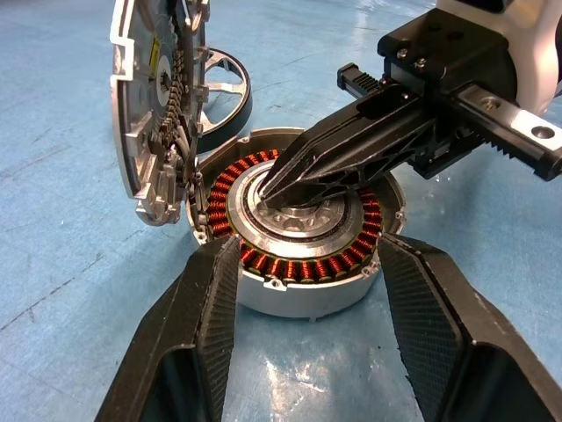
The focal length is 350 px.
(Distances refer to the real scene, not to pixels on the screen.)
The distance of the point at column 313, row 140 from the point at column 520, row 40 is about 78 mm.
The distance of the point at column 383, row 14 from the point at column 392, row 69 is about 373 mm.
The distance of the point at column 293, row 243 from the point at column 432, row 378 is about 75 mm.
